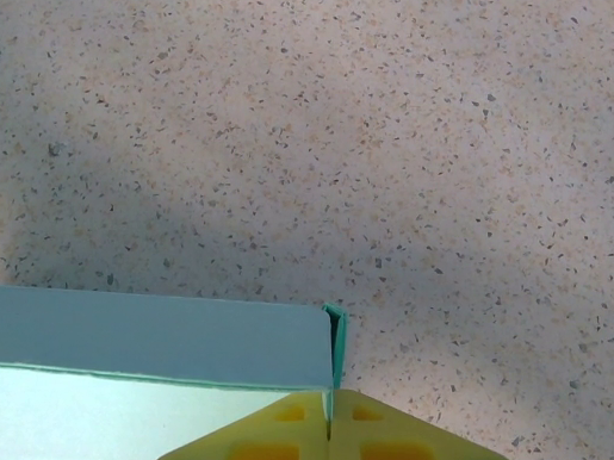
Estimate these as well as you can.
depth check: point (326, 175) beyond the box near (119, 368)? Yes or no?
Yes

Compute the depth of point (297, 381) in camera coordinates.
About 0.091 m

Find the distance between point (491, 392) and the box near (119, 368).
About 0.168 m

Estimate the real-world distance between point (297, 381) and point (88, 315).
About 0.051 m

What distance is point (472, 322) from the camera at?
About 0.210 m

Find how much deeper point (608, 160) is than point (88, 315) in this image.
About 0.123 m

What depth would a depth sensor at the camera report for point (491, 392)?
About 0.202 m

How far does point (184, 178) lie from the point of view of this shot?
About 0.229 m

